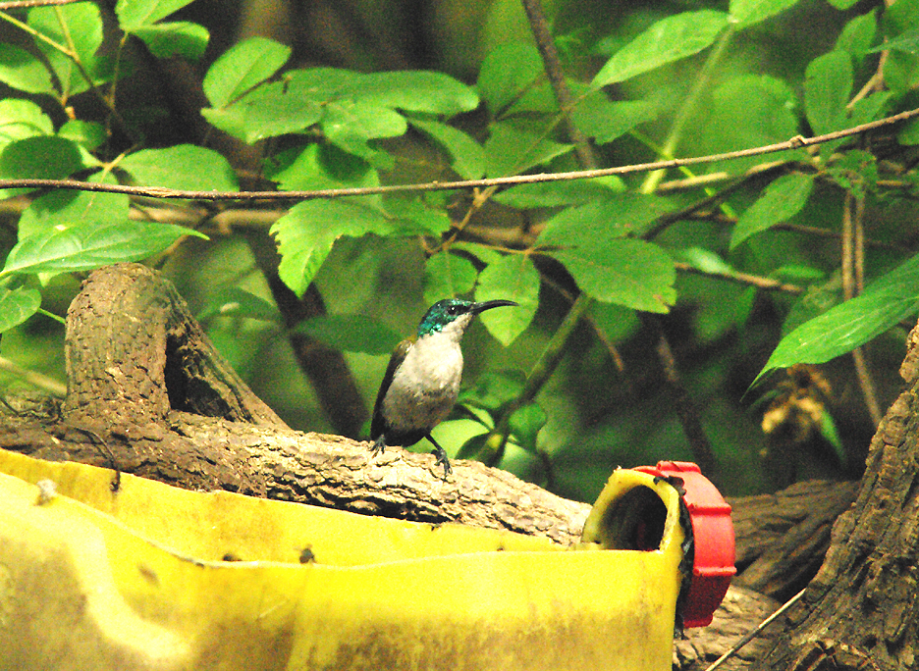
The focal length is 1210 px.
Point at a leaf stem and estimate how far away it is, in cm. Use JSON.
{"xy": [687, 110], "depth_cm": 69.8}
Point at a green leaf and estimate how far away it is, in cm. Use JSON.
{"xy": [663, 45], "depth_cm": 58.7}
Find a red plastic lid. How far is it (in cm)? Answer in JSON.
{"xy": [704, 540], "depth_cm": 39.3}
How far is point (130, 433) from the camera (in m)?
0.422
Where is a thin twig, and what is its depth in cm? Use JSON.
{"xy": [855, 288], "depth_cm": 58.3}
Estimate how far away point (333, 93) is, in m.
0.567
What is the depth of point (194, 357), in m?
0.472
